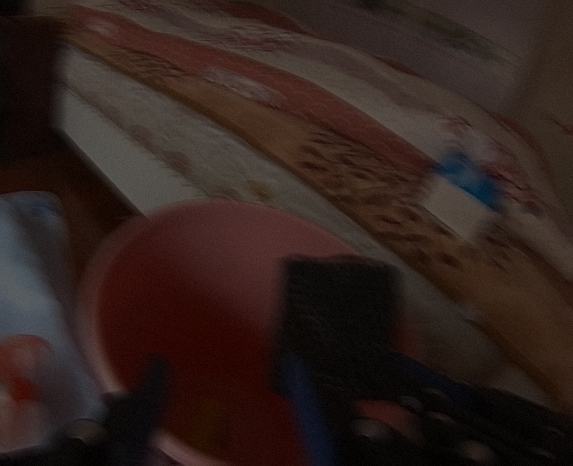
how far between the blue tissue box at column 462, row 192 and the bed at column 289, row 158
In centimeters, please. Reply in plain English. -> About 26.8 centimeters, straight-line.
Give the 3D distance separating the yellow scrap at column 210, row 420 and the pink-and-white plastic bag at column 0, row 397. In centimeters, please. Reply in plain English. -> My estimate is 25.1 centimeters.
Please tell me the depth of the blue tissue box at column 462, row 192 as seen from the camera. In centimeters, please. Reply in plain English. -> It's about 45.4 centimeters away.
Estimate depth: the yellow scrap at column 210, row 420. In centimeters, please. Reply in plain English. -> Somewhere near 32.4 centimeters.
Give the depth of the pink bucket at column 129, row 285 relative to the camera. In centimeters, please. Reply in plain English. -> I'd estimate 23.8 centimeters.
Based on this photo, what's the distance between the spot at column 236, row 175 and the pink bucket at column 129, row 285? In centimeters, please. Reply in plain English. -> Just about 44.4 centimeters.
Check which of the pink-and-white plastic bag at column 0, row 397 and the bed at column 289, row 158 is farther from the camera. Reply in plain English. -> The bed is the more distant one.
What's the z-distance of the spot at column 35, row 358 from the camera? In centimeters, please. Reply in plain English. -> I'd estimate 14.8 centimeters.
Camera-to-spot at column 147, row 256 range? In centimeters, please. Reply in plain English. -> That's 25.6 centimeters.
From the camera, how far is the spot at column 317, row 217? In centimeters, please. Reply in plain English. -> Maybe 57.5 centimeters.
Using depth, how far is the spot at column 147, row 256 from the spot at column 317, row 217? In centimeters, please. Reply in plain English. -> Roughly 35.6 centimeters.
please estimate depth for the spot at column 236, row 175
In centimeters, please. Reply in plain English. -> Approximately 65.7 centimeters.
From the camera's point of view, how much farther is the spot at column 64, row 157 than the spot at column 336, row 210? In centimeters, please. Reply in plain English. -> It's 62.0 centimeters farther away.
